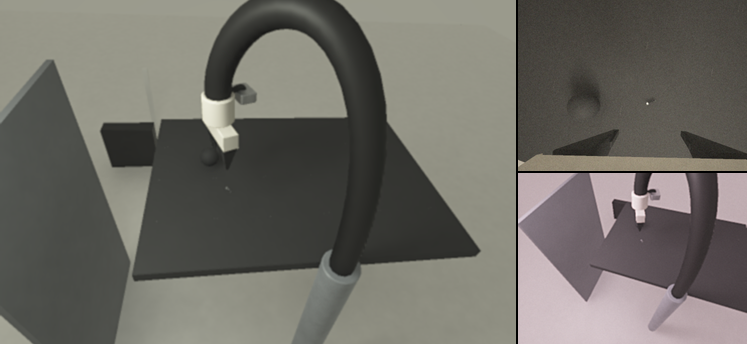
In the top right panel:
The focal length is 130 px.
Q1. Point (537, 8) farther than point (715, 67) by?
[A] 156 mm
[B] 24 mm
[C] 45 mm
[D] 84 mm
A1. [C]

Q2. What's the distance to the bolt at (649, 102) from the camera position?
[A] 269 mm
[B] 192 mm
A2. [A]

Q3. Point (719, 6) or point (546, 130): which one is nearer the camera?
[A] point (719, 6)
[B] point (546, 130)
A3. [A]

Q4. Which is closest to the camera between point (627, 165) and point (678, 35)?
[A] point (627, 165)
[B] point (678, 35)
A4. [A]

Q5. Find the distance between the bolt at (649, 102) and point (719, 6).
[A] 252 mm
[B] 507 mm
A5. [A]

Q6. If I'm looking through this camera, how far away is point (705, 34)?
[A] 141 mm
[B] 42 mm
[C] 77 mm
[D] 258 mm
A6. [D]

